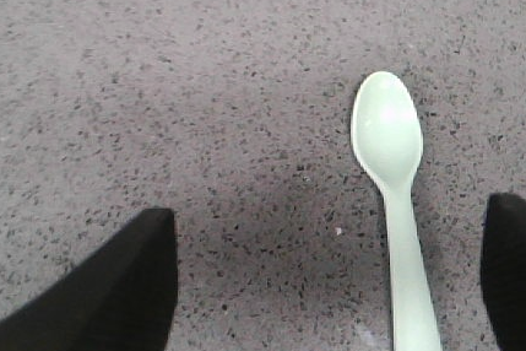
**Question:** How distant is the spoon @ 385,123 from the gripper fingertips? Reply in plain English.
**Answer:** That's about 16.6 cm.

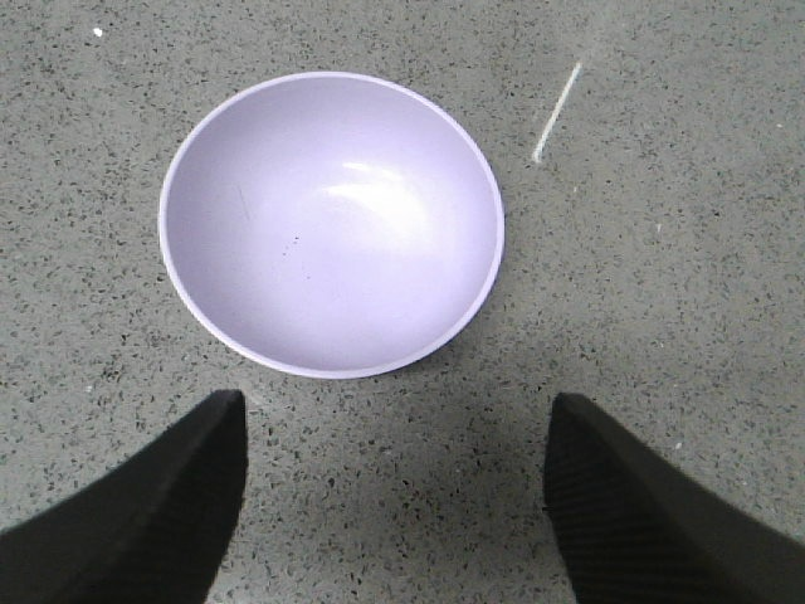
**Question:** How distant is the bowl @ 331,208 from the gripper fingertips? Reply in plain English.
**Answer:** That's about 18.9 cm.

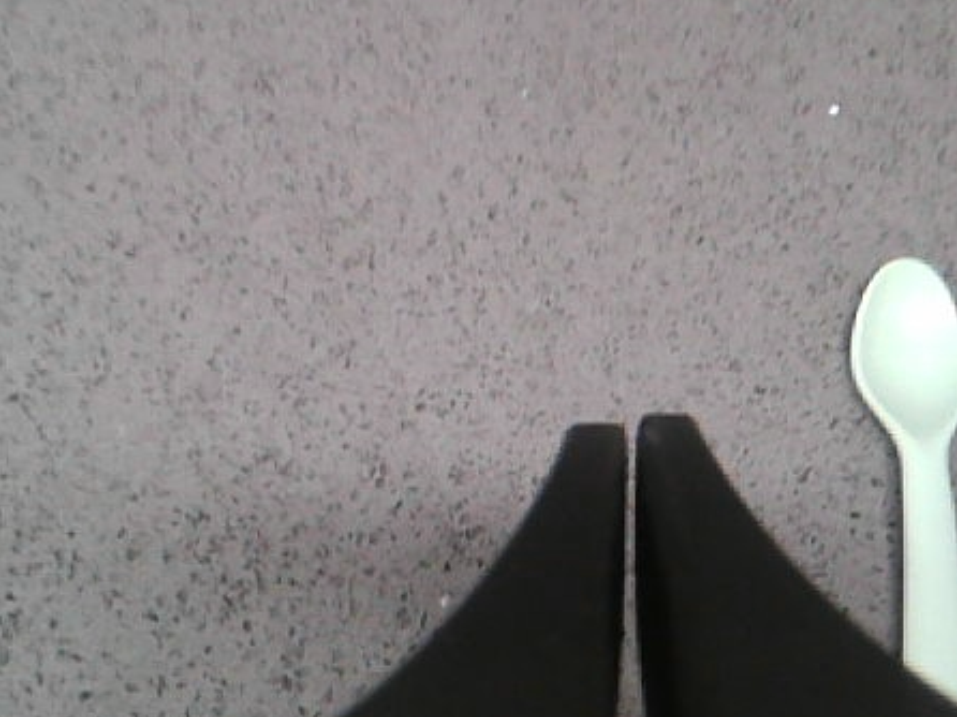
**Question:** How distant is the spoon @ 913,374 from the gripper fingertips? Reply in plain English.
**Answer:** That's about 19.5 cm.

